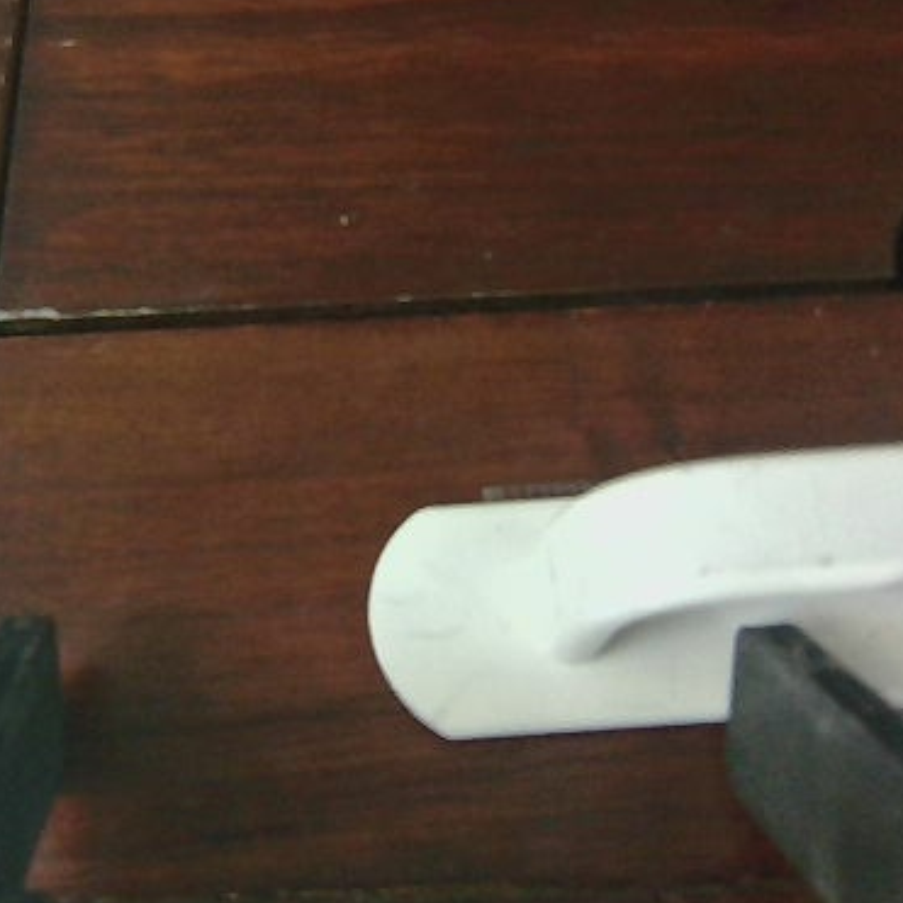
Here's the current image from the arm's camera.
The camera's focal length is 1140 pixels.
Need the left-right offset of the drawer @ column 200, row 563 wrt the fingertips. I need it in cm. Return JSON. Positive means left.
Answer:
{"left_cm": 2.7}
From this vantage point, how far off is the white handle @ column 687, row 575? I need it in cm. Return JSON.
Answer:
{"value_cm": 12.9}
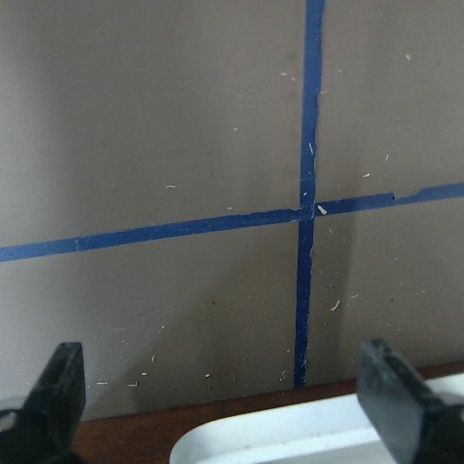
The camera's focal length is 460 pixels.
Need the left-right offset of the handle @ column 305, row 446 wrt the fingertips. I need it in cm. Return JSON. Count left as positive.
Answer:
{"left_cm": -4.1}
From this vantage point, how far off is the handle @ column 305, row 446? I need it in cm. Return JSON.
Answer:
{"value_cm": 20.4}
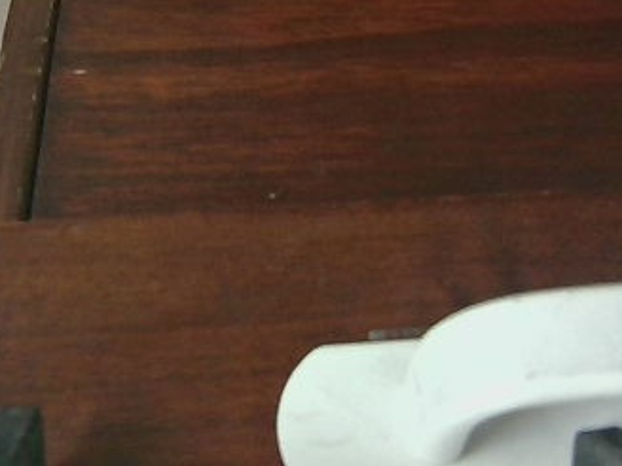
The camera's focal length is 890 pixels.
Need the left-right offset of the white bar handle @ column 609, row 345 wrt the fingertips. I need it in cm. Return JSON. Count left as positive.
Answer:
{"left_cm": -4.1}
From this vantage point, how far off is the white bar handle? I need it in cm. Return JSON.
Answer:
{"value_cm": 12.5}
